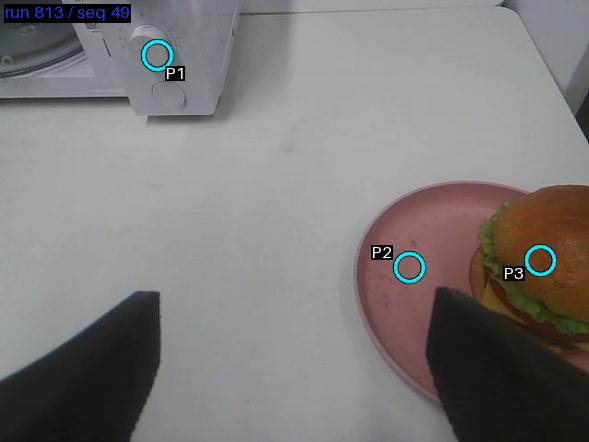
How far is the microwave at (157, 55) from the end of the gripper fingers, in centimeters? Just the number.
39.2
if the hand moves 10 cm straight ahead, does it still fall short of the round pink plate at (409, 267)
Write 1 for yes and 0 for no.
1
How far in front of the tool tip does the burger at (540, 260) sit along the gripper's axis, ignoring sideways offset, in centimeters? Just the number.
13.3
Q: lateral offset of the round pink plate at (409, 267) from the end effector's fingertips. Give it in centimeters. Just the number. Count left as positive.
-10.2
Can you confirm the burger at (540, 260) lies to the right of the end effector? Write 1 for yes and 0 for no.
1
